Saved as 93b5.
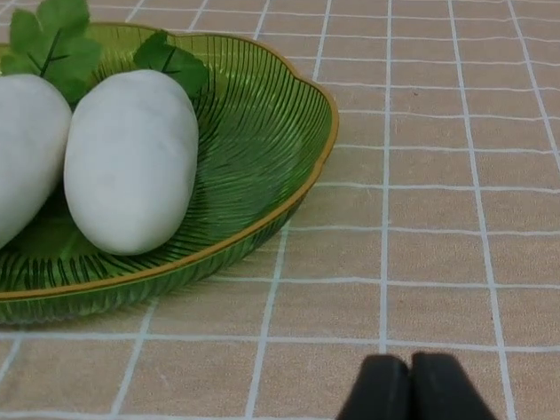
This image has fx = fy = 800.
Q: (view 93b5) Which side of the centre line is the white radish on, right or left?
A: Left.
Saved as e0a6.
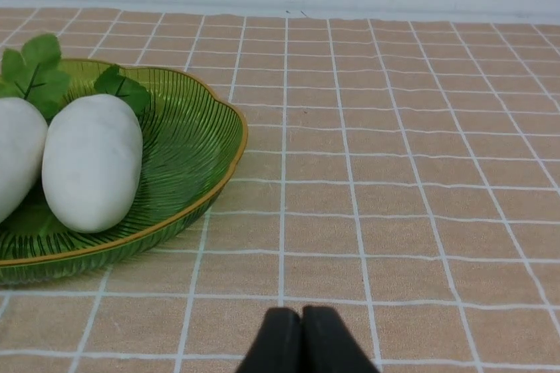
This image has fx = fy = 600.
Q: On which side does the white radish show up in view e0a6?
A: Left.
